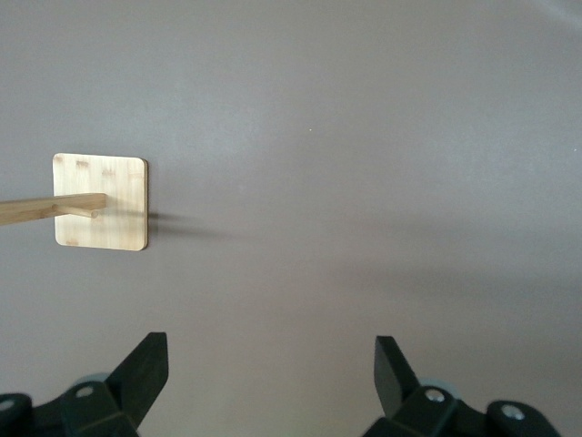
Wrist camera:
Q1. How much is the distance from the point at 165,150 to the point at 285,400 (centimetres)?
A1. 49.7 cm

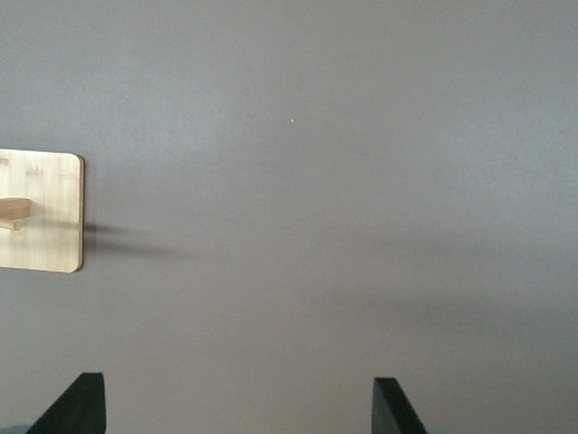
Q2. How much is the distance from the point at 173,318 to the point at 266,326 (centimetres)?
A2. 12.9 cm

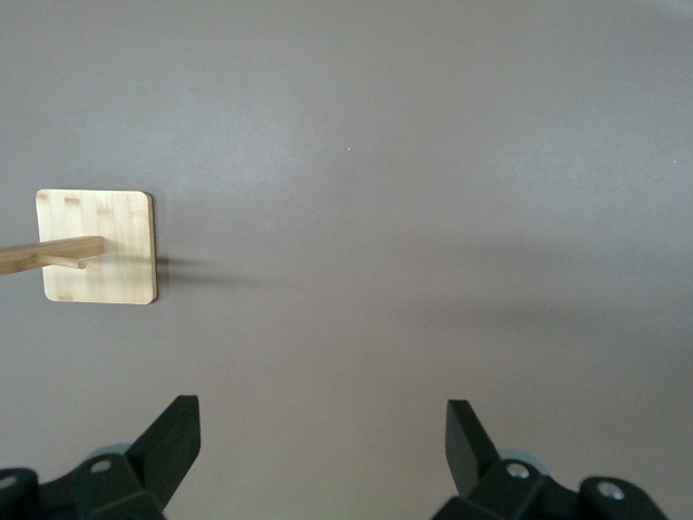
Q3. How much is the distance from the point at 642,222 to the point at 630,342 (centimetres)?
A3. 17.1 cm

